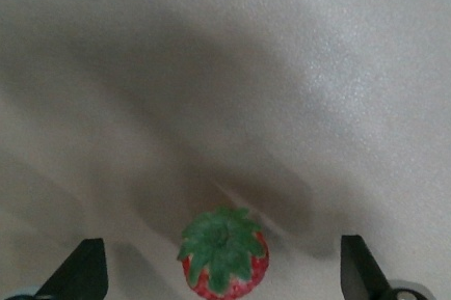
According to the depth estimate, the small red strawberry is 12.2 centimeters from the camera.
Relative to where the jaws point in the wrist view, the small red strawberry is 2.4 centimeters up.
